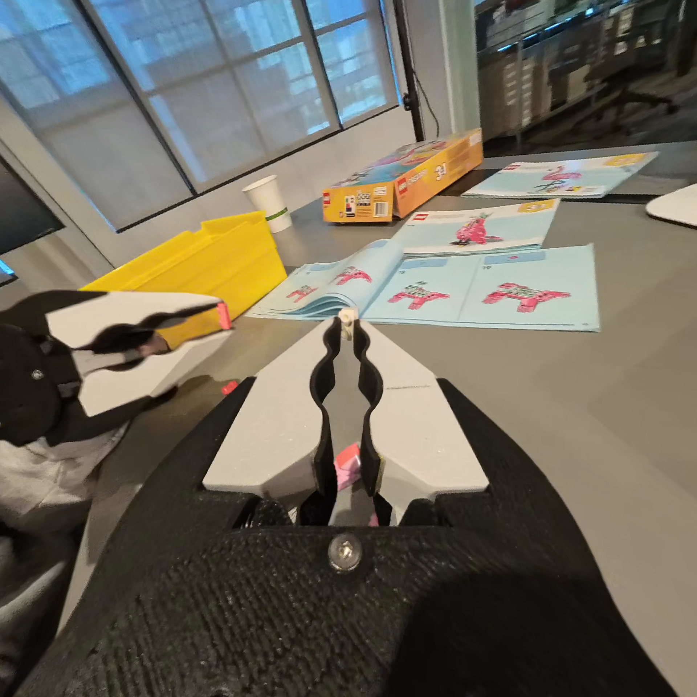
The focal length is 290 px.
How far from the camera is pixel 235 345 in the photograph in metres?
0.361

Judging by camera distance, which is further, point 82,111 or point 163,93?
point 163,93

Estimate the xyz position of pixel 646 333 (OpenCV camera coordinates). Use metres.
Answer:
(0.192, -0.010, 0.188)

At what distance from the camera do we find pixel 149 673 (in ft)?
0.126

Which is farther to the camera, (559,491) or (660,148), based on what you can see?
(660,148)

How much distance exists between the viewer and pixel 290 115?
8.719 ft

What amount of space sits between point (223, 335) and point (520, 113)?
3990mm

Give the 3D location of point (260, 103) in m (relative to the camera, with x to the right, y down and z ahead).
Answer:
(-0.760, -2.115, 2.525)

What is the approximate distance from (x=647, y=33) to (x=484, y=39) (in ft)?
4.939

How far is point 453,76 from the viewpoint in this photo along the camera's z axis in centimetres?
281.2

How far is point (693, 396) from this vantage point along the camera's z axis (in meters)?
0.152

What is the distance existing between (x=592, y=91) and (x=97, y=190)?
4.708 m

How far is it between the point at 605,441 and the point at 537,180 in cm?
42.1

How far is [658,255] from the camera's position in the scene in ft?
0.775

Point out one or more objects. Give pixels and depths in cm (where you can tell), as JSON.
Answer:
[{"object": "orange set box", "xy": [407, 181], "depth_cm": 47.2}, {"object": "open instruction booklet", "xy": [471, 294], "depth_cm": 27.8}, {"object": "white paper cup", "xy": [269, 202], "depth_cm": 67.4}, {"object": "table", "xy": [547, 396], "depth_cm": 17.9}, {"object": "loose red brick", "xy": [229, 387]}, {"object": "yellow bin", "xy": [211, 260], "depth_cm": 36.6}]

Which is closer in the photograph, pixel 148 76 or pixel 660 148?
pixel 660 148

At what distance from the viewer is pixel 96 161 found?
2.194 meters

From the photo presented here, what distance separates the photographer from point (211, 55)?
2.263 meters
